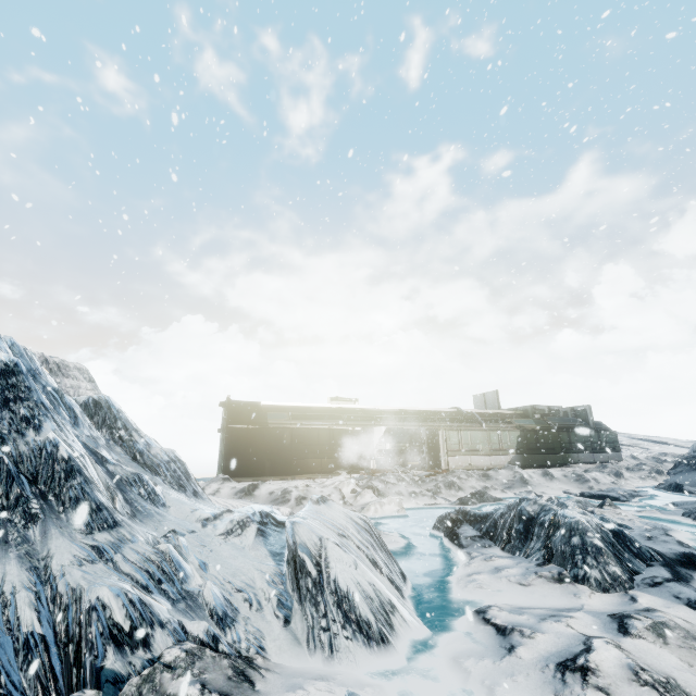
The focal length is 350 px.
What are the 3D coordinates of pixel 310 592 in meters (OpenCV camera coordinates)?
(-0.51, 3.33, 4.74)

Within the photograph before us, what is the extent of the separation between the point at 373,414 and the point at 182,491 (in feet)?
54.6

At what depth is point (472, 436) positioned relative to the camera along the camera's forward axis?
24891mm

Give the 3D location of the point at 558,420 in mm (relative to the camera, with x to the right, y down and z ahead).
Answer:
(17196, 5910, 28438)

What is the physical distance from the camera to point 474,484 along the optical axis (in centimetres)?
1902

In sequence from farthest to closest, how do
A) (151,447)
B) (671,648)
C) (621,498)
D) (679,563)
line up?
1. (621,498)
2. (151,447)
3. (679,563)
4. (671,648)

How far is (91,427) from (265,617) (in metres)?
6.06

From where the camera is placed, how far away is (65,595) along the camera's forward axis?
3.75 metres

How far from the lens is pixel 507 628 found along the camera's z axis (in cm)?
460

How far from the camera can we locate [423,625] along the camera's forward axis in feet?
16.7

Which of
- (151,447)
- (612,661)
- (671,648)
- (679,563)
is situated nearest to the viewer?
(612,661)

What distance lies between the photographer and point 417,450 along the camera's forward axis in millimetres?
32438

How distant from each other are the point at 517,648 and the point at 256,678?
9.91 feet

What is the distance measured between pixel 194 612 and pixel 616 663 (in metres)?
4.75

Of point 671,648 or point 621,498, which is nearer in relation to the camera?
point 671,648

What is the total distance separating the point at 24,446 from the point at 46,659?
3.08 meters

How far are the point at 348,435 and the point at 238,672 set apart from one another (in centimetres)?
1809

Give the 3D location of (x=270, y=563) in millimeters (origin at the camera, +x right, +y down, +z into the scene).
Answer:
(-1250, 3470, 5594)

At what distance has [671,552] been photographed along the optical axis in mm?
7242

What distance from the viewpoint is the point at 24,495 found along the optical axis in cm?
459

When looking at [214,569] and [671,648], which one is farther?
[214,569]

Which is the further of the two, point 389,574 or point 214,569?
point 389,574

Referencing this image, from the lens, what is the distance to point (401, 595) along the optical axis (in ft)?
18.9
